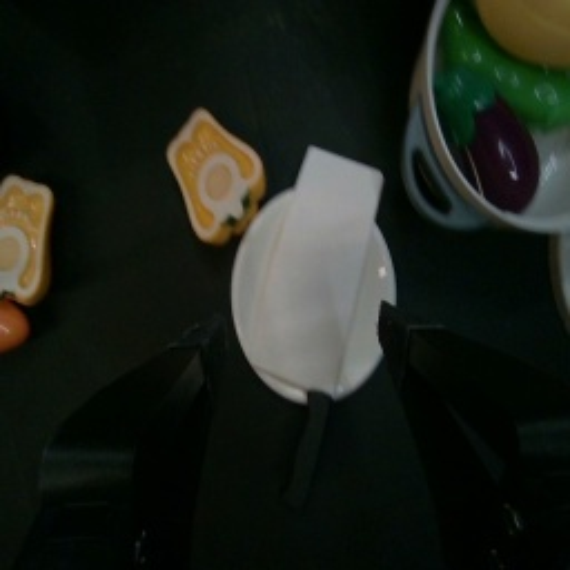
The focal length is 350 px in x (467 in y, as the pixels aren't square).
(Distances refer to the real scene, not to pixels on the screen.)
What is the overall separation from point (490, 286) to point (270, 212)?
139 millimetres

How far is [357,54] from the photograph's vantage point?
0.220 m

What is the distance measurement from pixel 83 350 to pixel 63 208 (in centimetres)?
7.0

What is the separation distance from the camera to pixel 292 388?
208 mm

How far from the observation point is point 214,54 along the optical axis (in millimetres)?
224

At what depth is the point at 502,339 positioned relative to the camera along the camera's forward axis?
0.212m

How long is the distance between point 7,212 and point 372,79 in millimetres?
236

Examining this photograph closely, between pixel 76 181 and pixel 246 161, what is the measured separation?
0.115 meters

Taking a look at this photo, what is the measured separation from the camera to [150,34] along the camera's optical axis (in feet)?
0.741

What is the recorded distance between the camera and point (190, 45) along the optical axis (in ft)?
0.737

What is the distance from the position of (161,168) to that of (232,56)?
0.231 feet

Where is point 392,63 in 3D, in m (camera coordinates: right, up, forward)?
(0.067, 0.104, 0.219)

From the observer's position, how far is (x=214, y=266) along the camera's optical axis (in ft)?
0.721

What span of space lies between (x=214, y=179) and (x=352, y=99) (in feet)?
0.311

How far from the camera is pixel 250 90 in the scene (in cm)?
22.3

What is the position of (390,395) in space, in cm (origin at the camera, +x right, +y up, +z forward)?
(6.3, -5.1, 21.3)

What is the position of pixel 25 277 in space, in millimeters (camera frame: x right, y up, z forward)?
(-161, 3, 213)

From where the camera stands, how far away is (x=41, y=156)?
0.742ft
